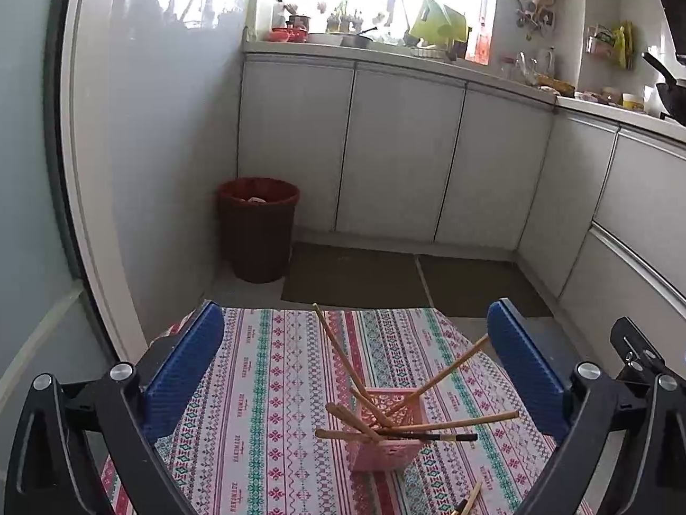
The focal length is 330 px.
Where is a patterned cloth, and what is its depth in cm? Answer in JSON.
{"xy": [273, 423], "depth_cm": 35.6}
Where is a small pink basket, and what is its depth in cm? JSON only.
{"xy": [387, 447], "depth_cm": 27.5}
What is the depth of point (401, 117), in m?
1.107
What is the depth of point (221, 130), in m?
0.957
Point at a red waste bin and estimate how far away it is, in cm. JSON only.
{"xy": [257, 227], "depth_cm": 96.2}
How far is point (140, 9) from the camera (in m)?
0.397
